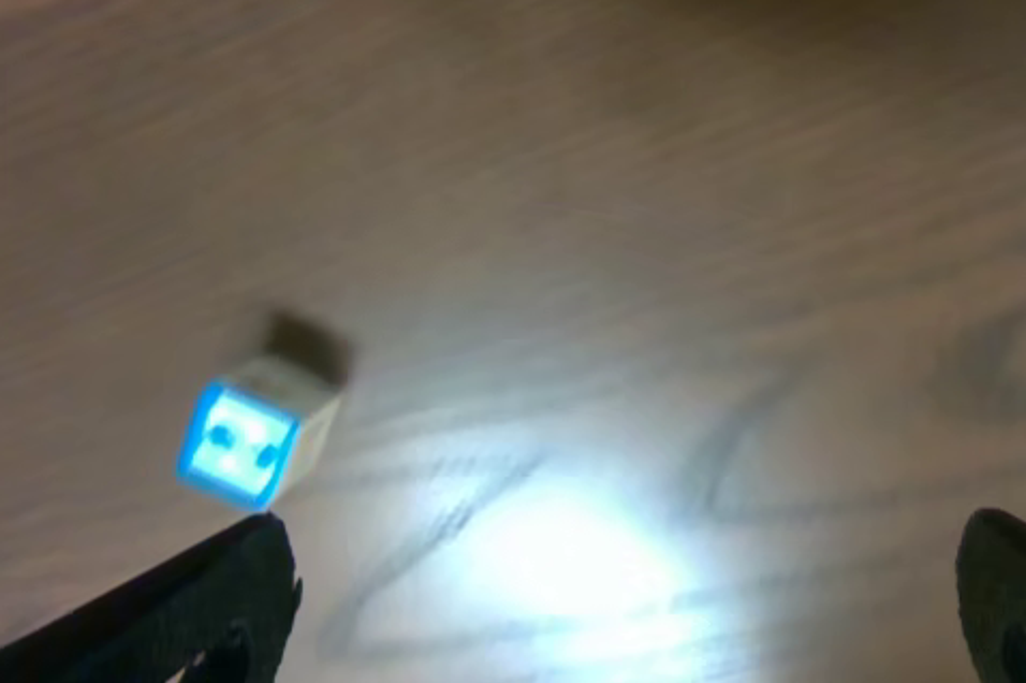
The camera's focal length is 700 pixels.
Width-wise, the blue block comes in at 30 mm.
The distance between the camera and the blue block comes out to 198 mm.
